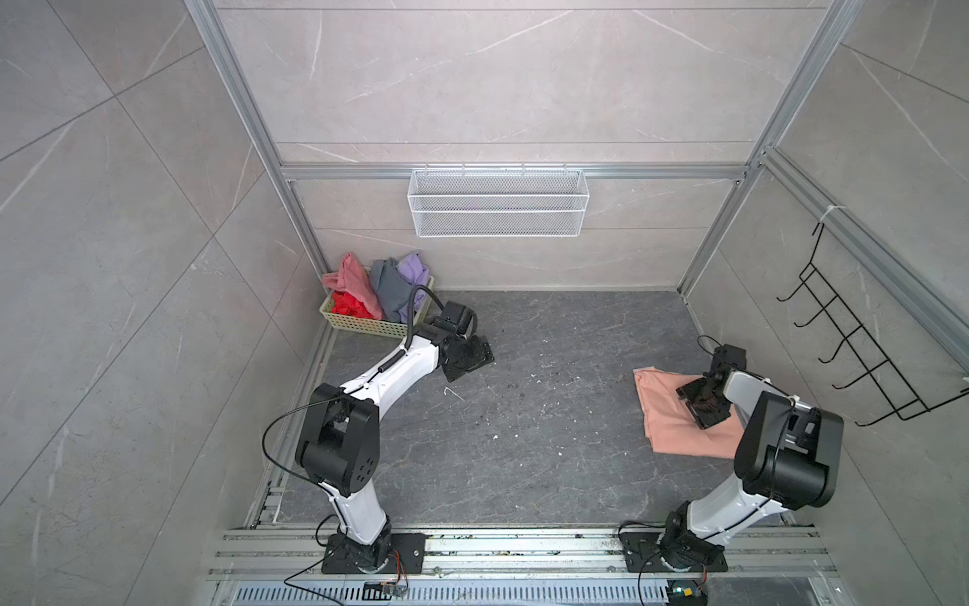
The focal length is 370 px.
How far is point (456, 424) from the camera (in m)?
0.935
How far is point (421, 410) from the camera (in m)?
0.961
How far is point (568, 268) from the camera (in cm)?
120.4
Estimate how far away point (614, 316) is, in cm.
116.0
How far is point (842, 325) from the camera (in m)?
0.720
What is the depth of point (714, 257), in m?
1.131
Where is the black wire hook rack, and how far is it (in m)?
(879, 381), 0.655 m
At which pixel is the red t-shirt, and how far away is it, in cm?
(342, 303), 101.1 cm
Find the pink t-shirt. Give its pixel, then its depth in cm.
(350, 278), 106.7 cm
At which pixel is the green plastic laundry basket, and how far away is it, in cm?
(376, 326), 106.5 cm
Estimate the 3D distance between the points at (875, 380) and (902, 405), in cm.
5.4
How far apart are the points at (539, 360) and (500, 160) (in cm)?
54.6
